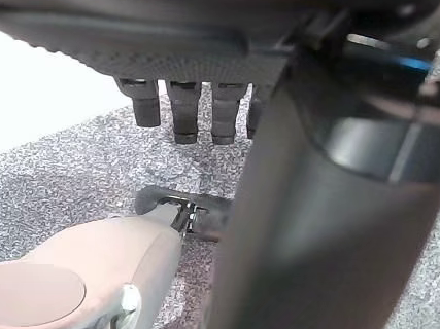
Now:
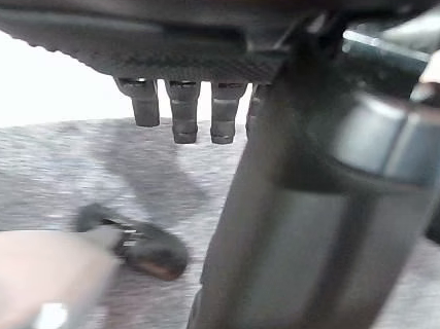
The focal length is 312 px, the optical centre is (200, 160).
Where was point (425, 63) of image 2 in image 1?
on the gripper
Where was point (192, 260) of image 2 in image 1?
hidden
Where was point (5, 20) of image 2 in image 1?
on the gripper
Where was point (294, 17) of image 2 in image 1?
on the gripper
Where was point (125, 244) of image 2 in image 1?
[187, 217]
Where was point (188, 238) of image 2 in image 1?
hidden
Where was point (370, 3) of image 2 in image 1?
on the gripper
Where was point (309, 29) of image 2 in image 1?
on the gripper
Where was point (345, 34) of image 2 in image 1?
on the gripper
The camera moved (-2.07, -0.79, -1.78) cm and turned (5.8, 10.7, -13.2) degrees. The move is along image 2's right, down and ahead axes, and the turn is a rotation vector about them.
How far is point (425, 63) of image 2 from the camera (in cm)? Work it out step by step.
Match in image 1: it moves with the camera, so can't triangulate
Depth by eye ~ 5.6 cm
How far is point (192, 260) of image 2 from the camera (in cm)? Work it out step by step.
Match in image 1: hidden, so can't triangulate
Depth by eye ~ 51.9 cm
